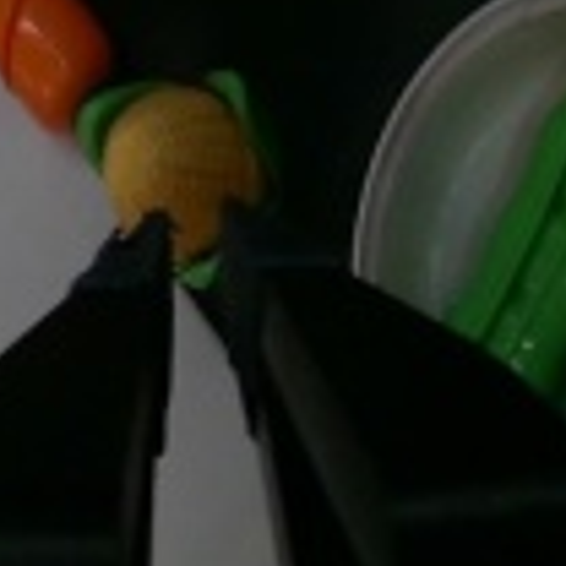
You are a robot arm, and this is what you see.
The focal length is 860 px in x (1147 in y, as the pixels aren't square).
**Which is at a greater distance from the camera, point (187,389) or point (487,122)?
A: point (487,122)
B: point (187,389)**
B

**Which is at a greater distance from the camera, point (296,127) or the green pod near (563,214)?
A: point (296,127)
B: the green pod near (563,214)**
A

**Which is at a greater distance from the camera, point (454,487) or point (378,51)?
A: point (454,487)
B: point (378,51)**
B

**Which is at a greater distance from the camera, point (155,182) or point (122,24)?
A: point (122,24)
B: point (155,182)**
A

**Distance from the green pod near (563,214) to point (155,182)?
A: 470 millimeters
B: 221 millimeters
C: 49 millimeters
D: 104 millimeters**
D

